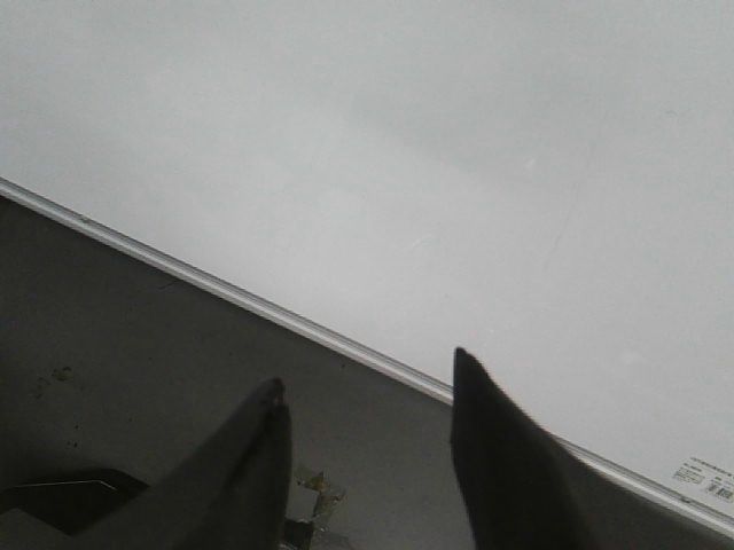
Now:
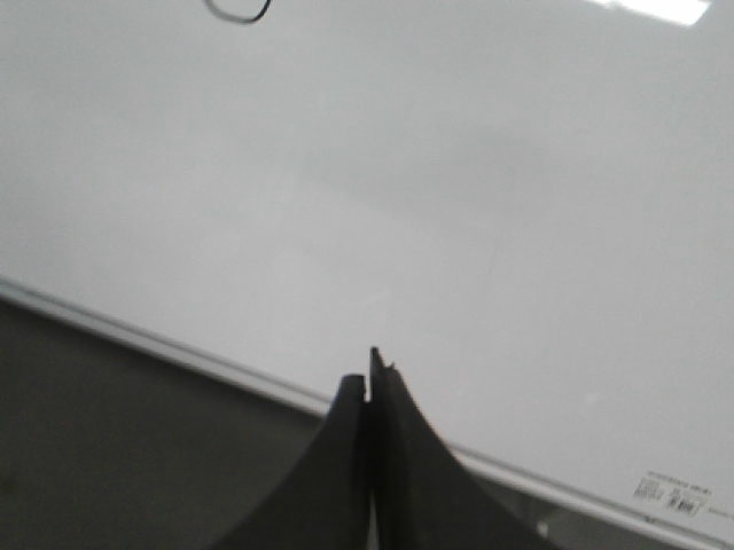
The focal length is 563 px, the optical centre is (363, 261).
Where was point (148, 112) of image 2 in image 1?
[210, 47]
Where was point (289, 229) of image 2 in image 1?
[348, 182]
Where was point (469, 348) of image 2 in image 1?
[523, 319]
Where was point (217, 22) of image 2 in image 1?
out of view
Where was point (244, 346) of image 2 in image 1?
[294, 292]
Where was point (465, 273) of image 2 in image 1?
[529, 244]
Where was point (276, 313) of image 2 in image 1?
[328, 264]
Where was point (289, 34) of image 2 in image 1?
out of view
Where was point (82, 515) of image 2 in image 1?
[129, 414]
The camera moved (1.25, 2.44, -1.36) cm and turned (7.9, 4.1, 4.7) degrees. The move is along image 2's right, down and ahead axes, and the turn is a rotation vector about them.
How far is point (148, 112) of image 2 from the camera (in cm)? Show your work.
Match in image 1: (210, 47)
Lens distortion: small
With the camera's turn undone = (210, 47) rotated by (-7.9, -4.1, -4.7) degrees = (159, 143)
Disparity in y = 143 - 112 = 31 px
Pixels from centre = 143 - 261 = -118 px
Depth = (focal length * move down - pixels from centre * move ahead) / disparity = (563 * 2.44 - (-118) * (-1.36)) / 31 = (1373.72 - 160.48) / 31 = 1213.24 / 31 = 39.1 cm
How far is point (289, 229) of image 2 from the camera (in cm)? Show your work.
Match in image 1: (348, 182)
Lens distortion: small
With the camera's turn undone = (348, 182) rotated by (-7.9, -4.1, -4.7) degrees = (305, 263)
Disparity in y = 263 - 229 = 34 px
Pixels from centre = 263 - 261 = 2 px
Depth = (focal length * move down - pixels from centre * move ahead) / disparity = (563 * 2.44 - 2 * (-1.36)) / 34 = (1373.72 - (-2.72)) / 34 = 1376.44 / 34 = 40.5 cm
